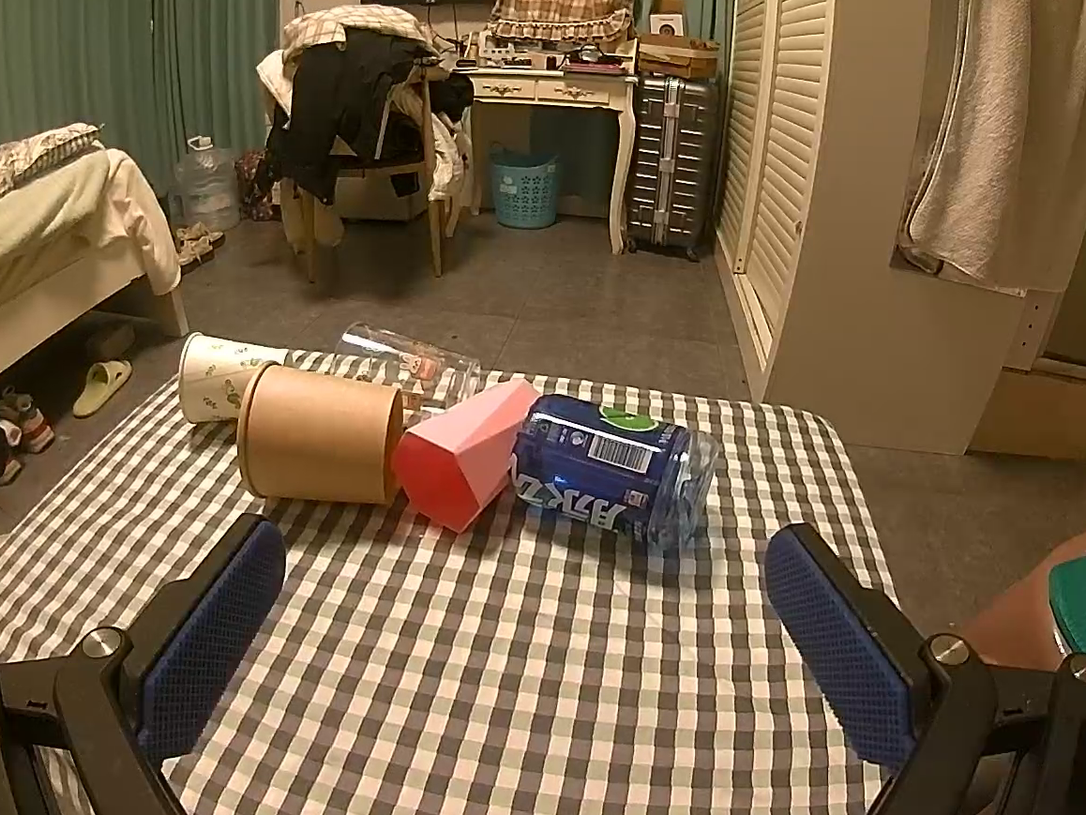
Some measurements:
Can you estimate how wide the blue-labelled plastic bottle actually is in metres? 0.068 m wide.
How much is the width of the pink faceted cup in metres? It measures about 0.057 m.
From where this photo was taken, how far away is the blue-labelled plastic bottle in metres? Estimated at 0.306 m.
Check the length of the pink faceted cup. [metres] That's around 0.109 m.
